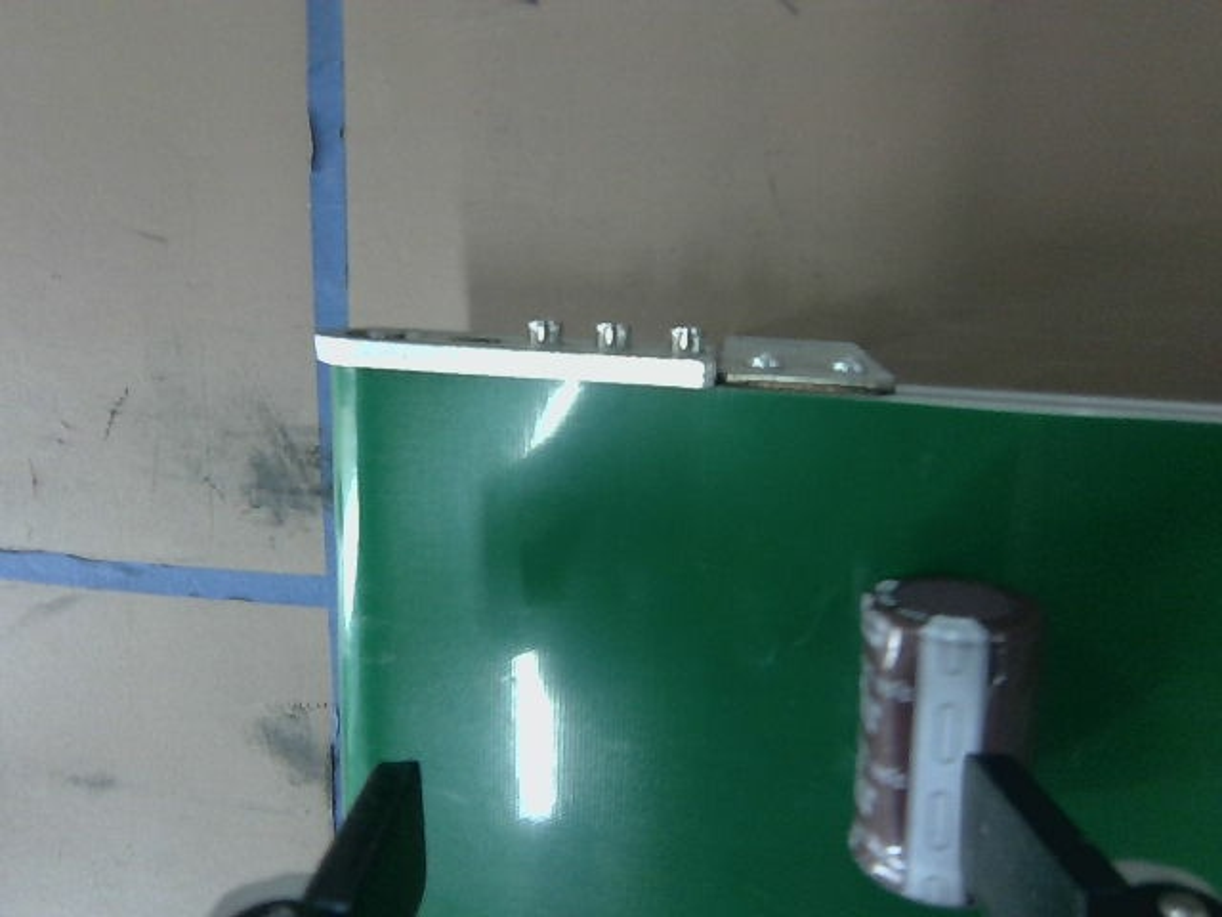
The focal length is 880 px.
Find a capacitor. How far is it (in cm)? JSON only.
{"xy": [948, 644], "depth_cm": 15.5}
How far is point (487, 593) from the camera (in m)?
0.186
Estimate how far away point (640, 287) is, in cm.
23.5
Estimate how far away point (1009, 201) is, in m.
0.218
